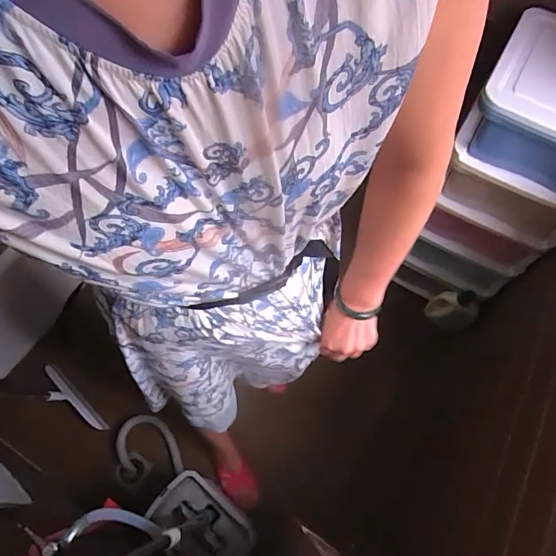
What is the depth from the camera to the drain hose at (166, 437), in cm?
131.0
